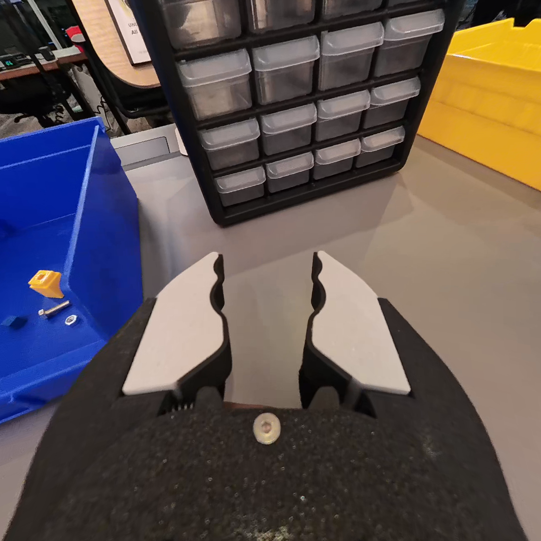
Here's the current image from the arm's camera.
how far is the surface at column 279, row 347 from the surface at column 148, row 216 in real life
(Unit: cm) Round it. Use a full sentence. The surface at column 279, row 347 lies at a distance from the surface at column 148, row 216 of about 26 centimetres.
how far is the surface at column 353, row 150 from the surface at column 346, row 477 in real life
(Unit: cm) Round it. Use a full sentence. The surface at column 353, row 150 lies at a distance from the surface at column 346, row 477 of about 30 centimetres.
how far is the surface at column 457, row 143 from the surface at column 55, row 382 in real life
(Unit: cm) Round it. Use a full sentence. The surface at column 457, row 143 lies at a distance from the surface at column 55, row 382 of about 51 centimetres.
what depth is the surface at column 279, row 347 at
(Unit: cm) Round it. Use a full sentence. The surface at column 279, row 347 is at a depth of 19 centimetres.
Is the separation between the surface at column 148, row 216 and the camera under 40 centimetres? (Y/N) Y.
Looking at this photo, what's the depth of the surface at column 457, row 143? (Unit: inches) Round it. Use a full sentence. The camera sees the surface at column 457, row 143 at a depth of 13 inches.
